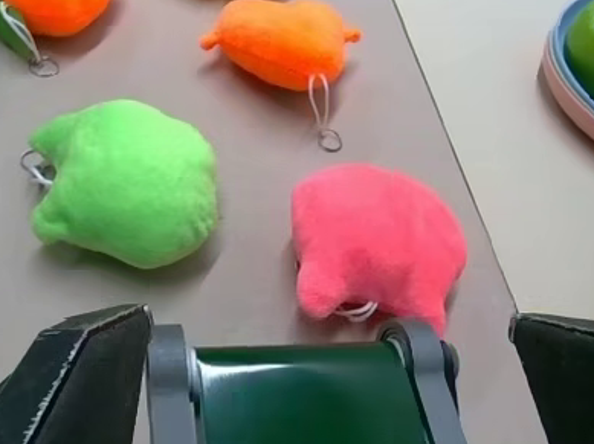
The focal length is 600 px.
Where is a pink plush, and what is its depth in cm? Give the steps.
Location: (376, 237)
Endpoints: (294, 235), (467, 258)
Span in the image = sqrt((467 - 294)^2 + (258 - 235)^2) = 175 px
True span ≈ 8.8 cm
Distance from the camera = focal length * true span / span in the image = 600 * 8.8 / 175 = 30.2 cm
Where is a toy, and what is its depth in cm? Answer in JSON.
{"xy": [132, 191], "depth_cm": 27.0}
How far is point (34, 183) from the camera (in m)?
0.310
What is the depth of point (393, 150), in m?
0.390
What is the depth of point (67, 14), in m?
0.359
